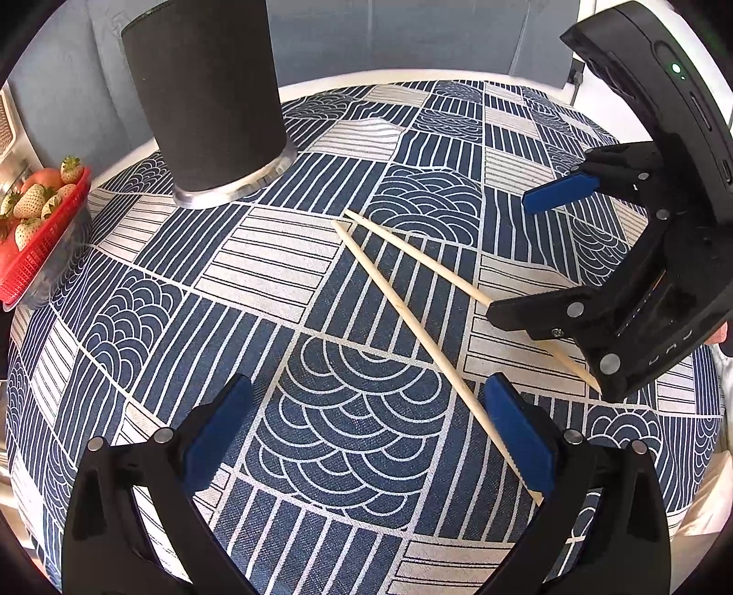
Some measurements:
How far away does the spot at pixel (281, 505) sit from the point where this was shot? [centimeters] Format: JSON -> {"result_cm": 8.7}
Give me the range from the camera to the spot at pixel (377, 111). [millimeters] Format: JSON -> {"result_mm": 259}
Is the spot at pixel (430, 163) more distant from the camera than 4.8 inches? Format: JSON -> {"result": true}
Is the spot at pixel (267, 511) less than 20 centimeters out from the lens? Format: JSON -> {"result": true}
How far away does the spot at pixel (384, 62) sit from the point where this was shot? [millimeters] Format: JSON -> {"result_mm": 345}
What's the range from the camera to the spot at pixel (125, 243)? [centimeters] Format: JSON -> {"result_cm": 16.6}
